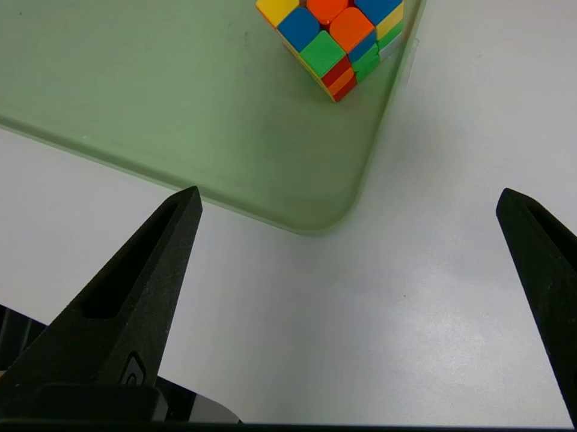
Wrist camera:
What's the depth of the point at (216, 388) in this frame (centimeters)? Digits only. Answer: 28.9
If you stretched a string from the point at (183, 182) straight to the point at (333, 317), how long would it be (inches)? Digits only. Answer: 5.6
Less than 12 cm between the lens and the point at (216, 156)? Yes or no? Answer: no
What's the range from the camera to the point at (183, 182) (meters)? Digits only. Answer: 0.284
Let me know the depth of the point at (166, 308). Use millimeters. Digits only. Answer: 95
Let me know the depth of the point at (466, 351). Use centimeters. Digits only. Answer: 24.3
